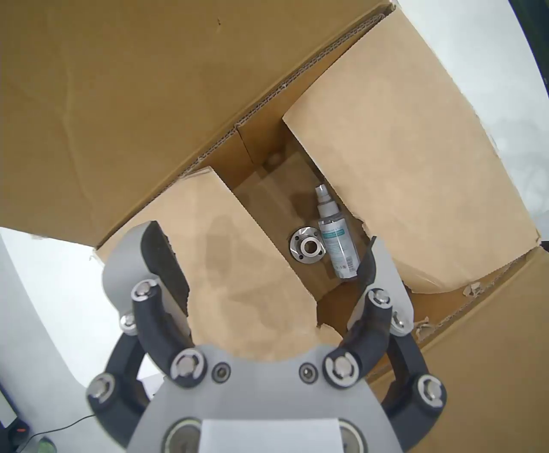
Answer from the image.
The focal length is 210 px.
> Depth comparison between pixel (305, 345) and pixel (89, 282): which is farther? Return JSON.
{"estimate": "pixel (89, 282)"}
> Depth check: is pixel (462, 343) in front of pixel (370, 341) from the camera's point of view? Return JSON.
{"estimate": false}
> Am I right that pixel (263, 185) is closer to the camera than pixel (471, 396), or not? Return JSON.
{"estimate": false}
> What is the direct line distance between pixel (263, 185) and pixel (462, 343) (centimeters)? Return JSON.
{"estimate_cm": 26.5}
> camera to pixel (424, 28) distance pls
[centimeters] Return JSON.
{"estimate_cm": 28.3}
